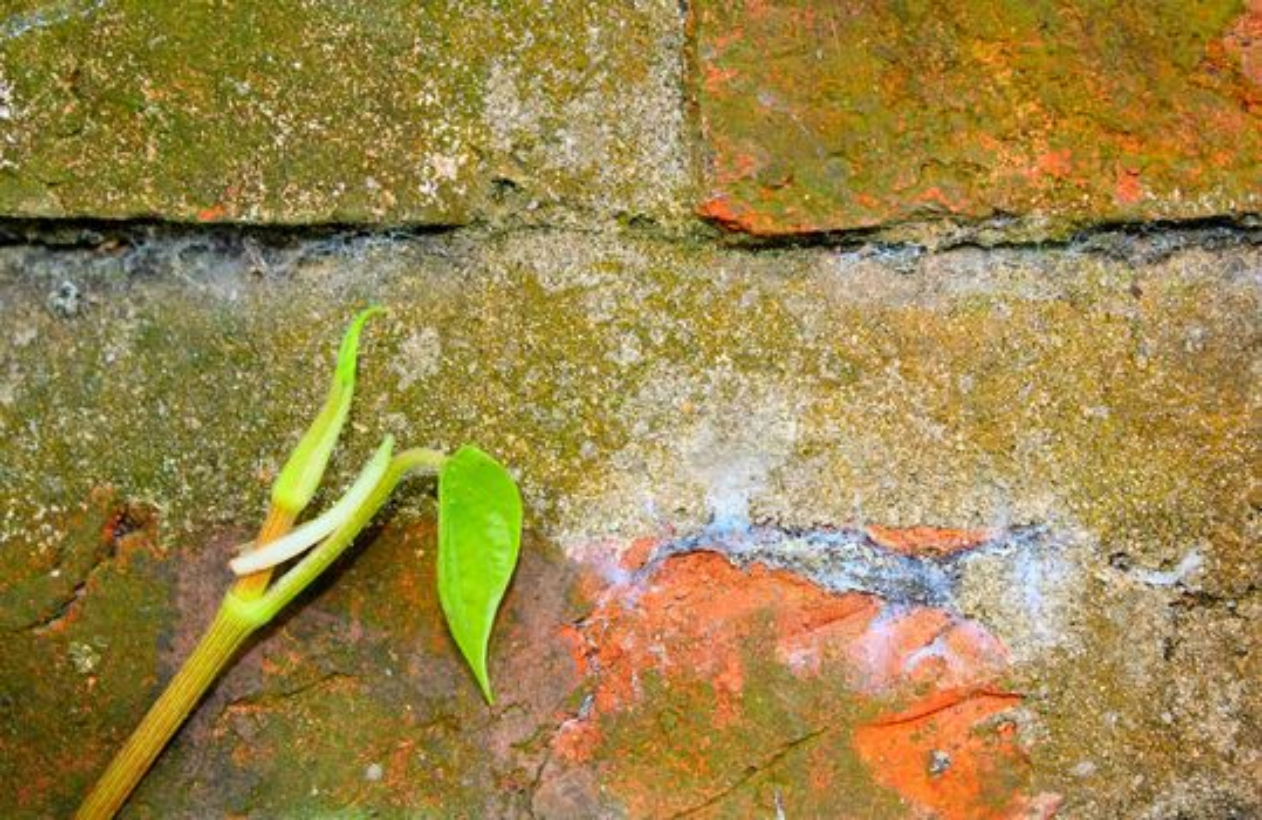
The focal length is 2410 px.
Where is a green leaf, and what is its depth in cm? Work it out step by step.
Pixel: (476, 549)
Edge pixels: (476, 448), (488, 701)
Apparent span = √((488 − 476)² + (701 − 448)²) = 253 px
Actual span ≈ 2.5 cm
Distance from the camera = focal length × actual span ÷ apparent span = 2410 × 2.5 ÷ 253 = 23.8 cm
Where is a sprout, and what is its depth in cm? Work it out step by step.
Pixel: (317, 523)
Edge pixels: (239, 575), (392, 448)
Apparent span = √((392 − 239)² + (575 − 448)²) = 199 px
Actual span ≈ 2.0 cm
Distance from the camera = focal length × actual span ÷ apparent span = 2410 × 2.0 ÷ 199 = 24.2 cm
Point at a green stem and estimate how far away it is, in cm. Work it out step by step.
Pixel: (333, 542)
Edge pixels: (242, 617), (436, 451)
Apparent span = √((436 − 242)² + (617 − 451)²) = 255 px
Actual span ≈ 2.6 cm
Distance from the camera = focal length × actual span ÷ apparent span = 2410 × 2.6 ÷ 255 = 24.6 cm
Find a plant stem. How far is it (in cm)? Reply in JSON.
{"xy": [265, 535], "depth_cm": 24.3}
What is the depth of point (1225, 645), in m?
0.251
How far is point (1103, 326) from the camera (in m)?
0.250
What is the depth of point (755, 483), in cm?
24.9
